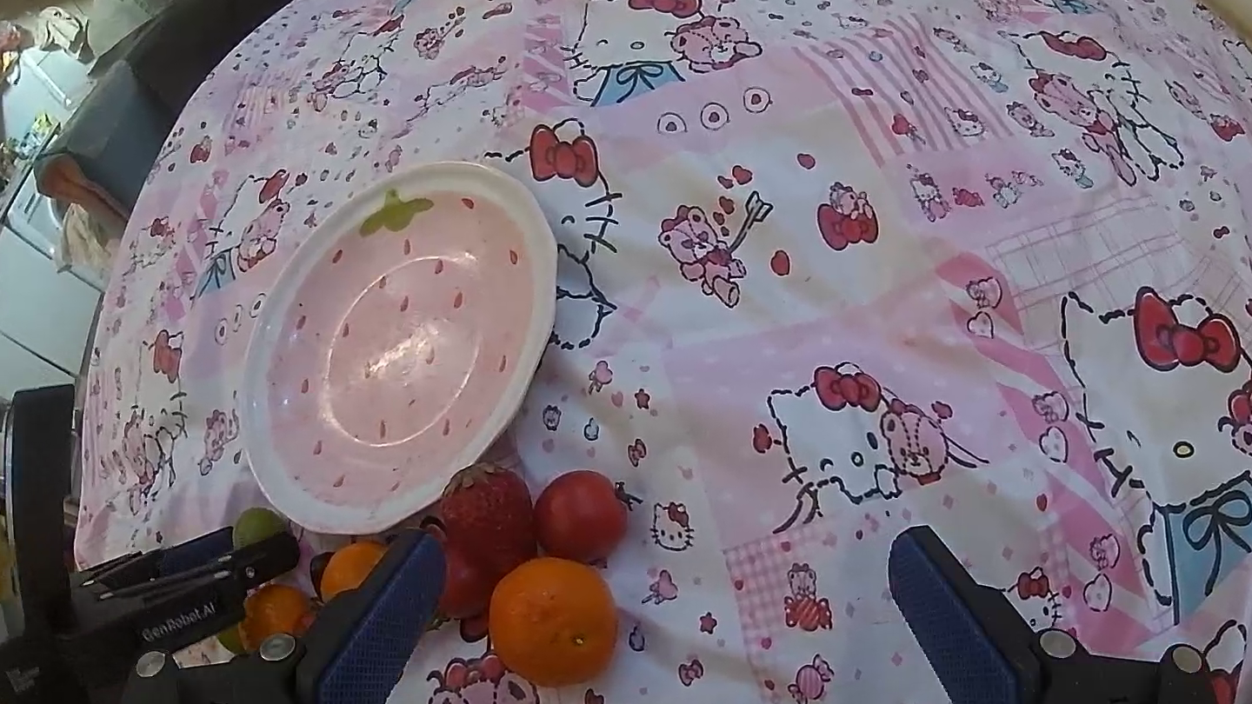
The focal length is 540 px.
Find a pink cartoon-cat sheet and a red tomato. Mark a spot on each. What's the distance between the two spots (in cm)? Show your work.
Pink cartoon-cat sheet: at (864, 342), depth ~ 18.8 cm
Red tomato: at (582, 514), depth ~ 17.4 cm
Gap in the image plane ~ 11.7 cm
Depth gap = 18.8 - 17.4 = 1.4 cm
Distance = sqrt(gap in the image plane**2 + depth gap**2) = sqrt(11.7**2 + 1.4**2) = 11.8 cm
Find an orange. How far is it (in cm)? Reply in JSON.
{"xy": [553, 621], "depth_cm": 14.6}
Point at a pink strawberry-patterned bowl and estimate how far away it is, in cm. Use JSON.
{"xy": [402, 348], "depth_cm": 24.7}
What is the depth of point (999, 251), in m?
0.18
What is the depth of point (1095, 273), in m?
0.17
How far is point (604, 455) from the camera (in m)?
0.20
